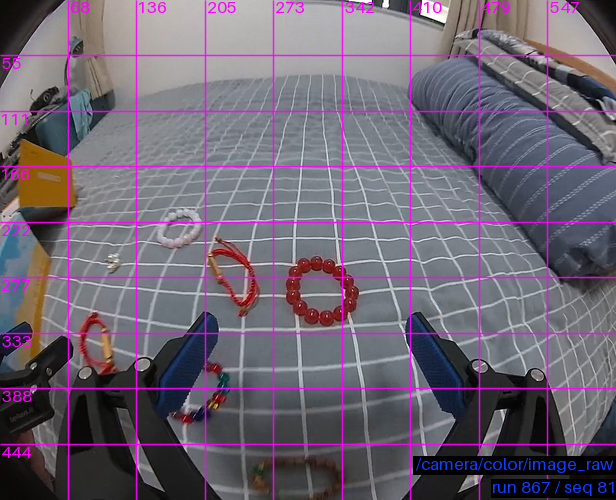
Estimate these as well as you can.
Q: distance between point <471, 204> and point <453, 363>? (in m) 0.395
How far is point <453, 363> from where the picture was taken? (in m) 0.069
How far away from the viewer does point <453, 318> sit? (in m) 0.210
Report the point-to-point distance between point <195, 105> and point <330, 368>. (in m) 0.919
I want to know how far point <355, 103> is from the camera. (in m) 0.692
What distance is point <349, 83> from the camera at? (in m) 0.772
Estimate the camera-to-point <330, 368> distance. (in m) 0.180
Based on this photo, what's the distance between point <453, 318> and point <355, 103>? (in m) 0.749
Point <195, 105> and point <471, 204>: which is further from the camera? point <195, 105>
